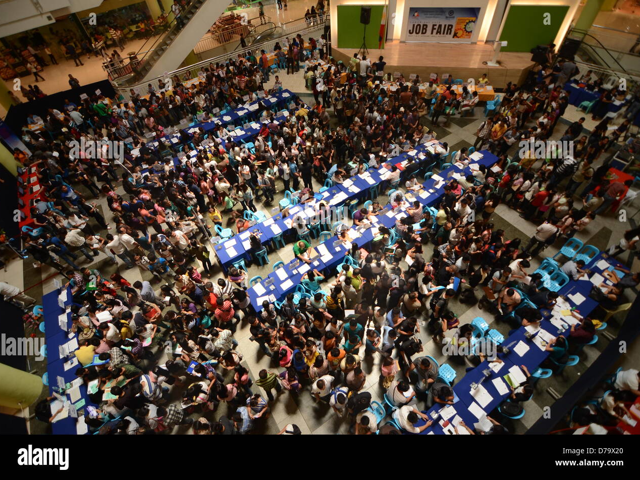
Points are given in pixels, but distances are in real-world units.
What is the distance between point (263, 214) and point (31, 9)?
15.2m

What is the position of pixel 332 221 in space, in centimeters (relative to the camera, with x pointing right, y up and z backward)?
(44, 64, -1072)

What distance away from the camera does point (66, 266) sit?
35.1ft

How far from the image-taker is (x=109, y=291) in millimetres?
8528

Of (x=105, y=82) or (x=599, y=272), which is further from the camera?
(x=105, y=82)

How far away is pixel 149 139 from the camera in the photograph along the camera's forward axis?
15.5 m

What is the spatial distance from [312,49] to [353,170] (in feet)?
44.0

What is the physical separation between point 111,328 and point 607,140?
1723cm

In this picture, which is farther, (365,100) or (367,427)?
(365,100)

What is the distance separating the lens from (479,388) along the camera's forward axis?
6.22 metres

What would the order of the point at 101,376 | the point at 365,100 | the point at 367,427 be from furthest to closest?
the point at 365,100 > the point at 101,376 > the point at 367,427

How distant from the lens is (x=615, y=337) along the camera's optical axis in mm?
7497

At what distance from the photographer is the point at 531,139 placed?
11.5 m

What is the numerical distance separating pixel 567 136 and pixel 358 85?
9840 mm

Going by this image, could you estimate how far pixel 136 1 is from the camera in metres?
24.3

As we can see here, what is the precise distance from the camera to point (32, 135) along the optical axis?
14.9 m

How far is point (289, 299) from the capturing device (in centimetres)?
813

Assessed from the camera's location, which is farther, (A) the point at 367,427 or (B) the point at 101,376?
(B) the point at 101,376

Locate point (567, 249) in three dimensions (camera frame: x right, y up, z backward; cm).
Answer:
(729, -27, -889)

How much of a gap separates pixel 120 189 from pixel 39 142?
5285 mm

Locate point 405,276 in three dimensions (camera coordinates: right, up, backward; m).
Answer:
(2.33, -1.00, -8.27)

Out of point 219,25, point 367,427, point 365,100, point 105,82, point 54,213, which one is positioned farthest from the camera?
point 219,25

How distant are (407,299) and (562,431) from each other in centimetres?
386
